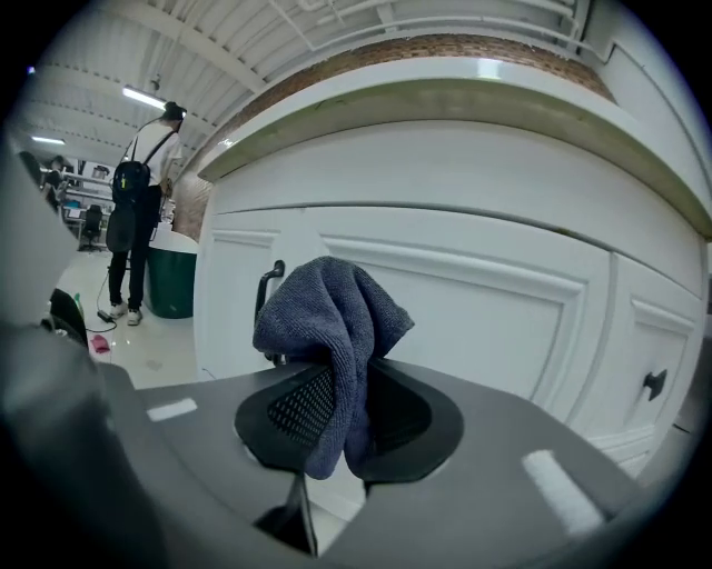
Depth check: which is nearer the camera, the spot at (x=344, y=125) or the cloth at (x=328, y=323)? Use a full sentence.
Of the cloth at (x=328, y=323) and the spot at (x=344, y=125), the one nearer the lens is the cloth at (x=328, y=323).
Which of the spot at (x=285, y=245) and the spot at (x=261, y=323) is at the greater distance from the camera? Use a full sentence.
As for the spot at (x=285, y=245) and the spot at (x=261, y=323), the farther away is the spot at (x=285, y=245).
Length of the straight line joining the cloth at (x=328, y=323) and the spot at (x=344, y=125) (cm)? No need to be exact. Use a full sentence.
The cloth at (x=328, y=323) and the spot at (x=344, y=125) are 19 centimeters apart.
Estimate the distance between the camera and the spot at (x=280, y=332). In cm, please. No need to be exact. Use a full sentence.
The camera sees the spot at (x=280, y=332) at a depth of 9 centimeters.
